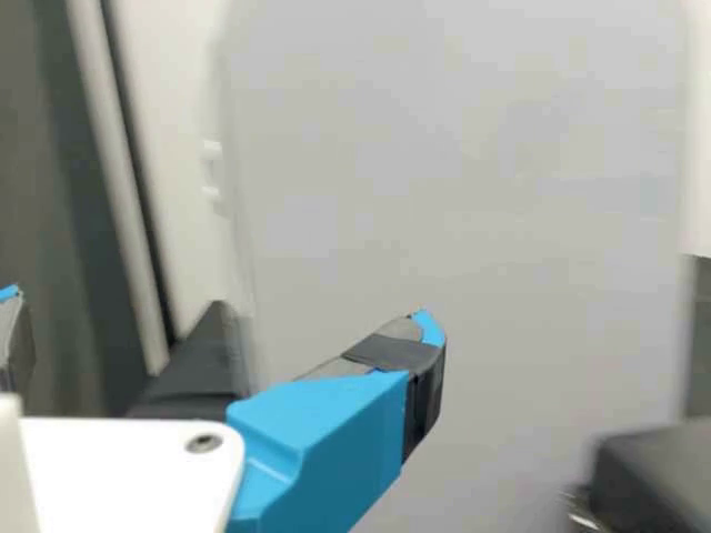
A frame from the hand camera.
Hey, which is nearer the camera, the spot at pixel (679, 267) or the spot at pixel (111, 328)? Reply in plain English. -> Should be the spot at pixel (679, 267).
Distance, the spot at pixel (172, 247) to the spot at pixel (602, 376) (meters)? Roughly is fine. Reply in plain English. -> It's about 2.3 m.
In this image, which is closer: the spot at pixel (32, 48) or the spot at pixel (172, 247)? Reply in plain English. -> Looks like the spot at pixel (32, 48).
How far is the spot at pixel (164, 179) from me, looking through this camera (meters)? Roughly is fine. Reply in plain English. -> The spot at pixel (164, 179) sits about 2.2 m away.
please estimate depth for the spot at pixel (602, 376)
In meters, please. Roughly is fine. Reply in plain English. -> The camera is 0.3 m from the spot at pixel (602, 376).
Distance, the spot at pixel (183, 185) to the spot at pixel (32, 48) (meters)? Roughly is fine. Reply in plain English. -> Looks like 0.7 m.
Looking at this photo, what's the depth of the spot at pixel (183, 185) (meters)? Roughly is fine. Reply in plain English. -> The depth is 2.2 m.
